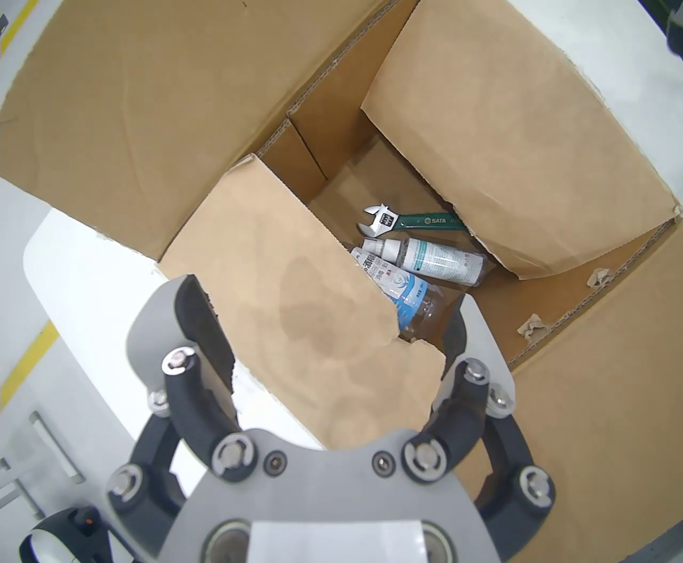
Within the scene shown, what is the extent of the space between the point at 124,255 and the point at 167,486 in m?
0.444

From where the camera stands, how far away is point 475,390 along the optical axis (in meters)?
0.075

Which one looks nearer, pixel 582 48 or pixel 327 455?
pixel 327 455

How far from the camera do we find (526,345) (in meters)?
0.173

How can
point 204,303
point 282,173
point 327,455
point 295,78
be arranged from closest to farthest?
point 327,455 < point 204,303 < point 295,78 < point 282,173

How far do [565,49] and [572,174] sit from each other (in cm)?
26.7

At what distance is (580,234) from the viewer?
177 mm

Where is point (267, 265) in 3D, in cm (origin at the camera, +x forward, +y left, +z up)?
(19.0, 4.8, 1.5)

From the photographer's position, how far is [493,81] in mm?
166

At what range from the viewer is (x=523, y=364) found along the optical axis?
165 millimetres

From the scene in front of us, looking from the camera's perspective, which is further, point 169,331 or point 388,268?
point 388,268

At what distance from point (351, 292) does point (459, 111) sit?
16.4cm

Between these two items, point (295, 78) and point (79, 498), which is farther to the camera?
point (79, 498)

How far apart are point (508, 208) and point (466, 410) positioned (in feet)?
0.637

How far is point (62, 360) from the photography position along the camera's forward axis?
124.1 cm

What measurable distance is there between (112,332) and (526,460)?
54.4 centimetres

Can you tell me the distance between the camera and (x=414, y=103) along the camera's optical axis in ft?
0.685

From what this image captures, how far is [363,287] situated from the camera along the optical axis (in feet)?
0.589

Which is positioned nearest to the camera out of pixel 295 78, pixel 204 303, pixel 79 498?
pixel 204 303

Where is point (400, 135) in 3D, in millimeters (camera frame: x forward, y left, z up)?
(230, -63, 138)

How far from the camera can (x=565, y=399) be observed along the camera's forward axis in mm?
162

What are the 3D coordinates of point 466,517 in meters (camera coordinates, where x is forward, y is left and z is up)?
(0.052, -0.029, -0.051)

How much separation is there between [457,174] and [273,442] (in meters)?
0.236
